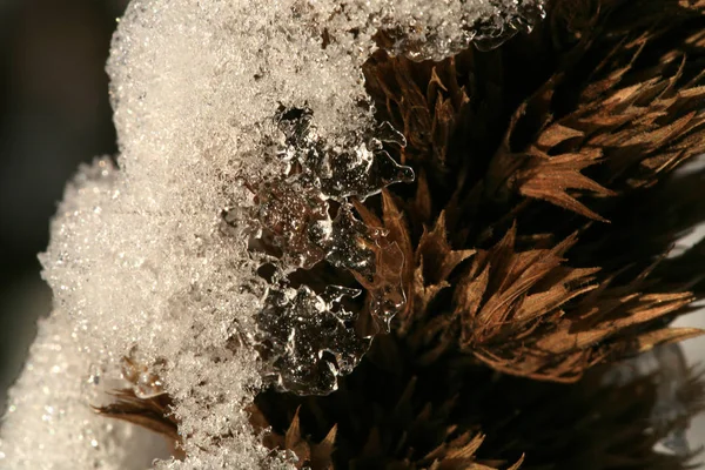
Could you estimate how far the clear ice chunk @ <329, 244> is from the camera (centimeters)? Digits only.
6.1

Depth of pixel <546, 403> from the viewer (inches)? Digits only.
2.6

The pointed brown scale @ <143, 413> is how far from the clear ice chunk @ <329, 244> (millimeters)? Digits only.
15

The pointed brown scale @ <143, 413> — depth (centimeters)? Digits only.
6.6

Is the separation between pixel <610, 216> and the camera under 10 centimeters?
Yes.

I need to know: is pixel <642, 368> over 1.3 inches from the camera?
Yes.

